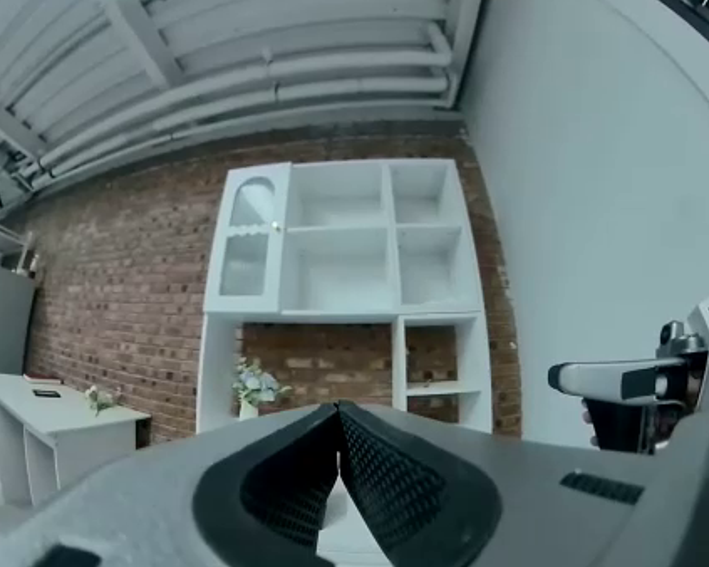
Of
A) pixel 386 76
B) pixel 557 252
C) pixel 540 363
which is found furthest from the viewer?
pixel 386 76

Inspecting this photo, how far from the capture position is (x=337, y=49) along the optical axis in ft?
3.94

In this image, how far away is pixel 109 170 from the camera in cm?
145.1

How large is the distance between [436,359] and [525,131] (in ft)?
3.38

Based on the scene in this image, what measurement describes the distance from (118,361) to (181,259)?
0.71 meters

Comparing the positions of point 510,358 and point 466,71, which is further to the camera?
point 466,71

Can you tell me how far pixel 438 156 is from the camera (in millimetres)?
1337

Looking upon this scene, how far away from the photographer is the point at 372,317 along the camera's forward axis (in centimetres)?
88.2

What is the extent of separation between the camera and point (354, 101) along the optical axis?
1281 millimetres

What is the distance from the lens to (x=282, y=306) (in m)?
0.84

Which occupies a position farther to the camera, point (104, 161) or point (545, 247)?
point (104, 161)

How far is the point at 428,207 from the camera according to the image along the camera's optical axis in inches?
46.05

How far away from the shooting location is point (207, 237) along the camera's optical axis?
1230mm

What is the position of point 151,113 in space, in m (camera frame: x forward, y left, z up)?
(1.154, 1.304, 1.130)

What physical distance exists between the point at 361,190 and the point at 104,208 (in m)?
1.91

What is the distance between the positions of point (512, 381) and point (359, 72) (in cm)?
173.8

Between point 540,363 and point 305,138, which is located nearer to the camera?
point 540,363

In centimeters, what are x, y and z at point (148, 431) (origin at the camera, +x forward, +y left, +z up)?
(94.3, 103.0, -77.9)

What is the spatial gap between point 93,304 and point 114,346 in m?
0.38

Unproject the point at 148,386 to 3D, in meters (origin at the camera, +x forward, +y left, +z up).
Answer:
(1.010, 1.048, -0.548)

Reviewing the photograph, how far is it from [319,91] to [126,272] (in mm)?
1560

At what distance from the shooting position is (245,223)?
89.9 centimetres

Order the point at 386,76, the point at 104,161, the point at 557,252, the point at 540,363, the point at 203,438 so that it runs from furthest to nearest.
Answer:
the point at 104,161 → the point at 386,76 → the point at 540,363 → the point at 557,252 → the point at 203,438
